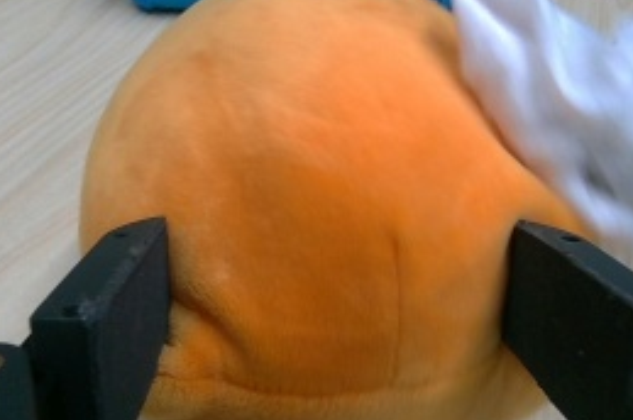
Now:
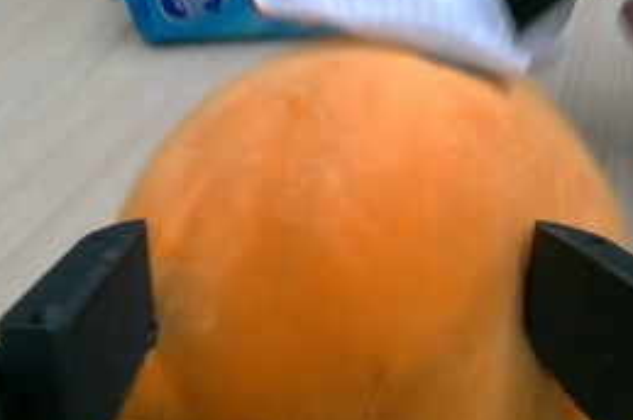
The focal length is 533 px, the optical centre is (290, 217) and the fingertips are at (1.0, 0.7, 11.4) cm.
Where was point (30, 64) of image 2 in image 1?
[17, 18]
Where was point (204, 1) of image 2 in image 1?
out of view
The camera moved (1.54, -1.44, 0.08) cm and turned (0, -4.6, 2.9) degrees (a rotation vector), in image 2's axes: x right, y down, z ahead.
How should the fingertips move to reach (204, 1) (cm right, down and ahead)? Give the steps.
Same point in image 1: out of view, so can't triangulate
Estimated depth ≈ 28.5 cm
Right of the camera ≈ -4.7 cm
Down from the camera ≈ -11.7 cm
From the fingertips = (right, down, depth) - fingertips = (-4.7, -11.7, 28.5) - (1.0, 0.7, 11.4) = (-5.7, -12.4, 17.1) cm
Between the fingers? no
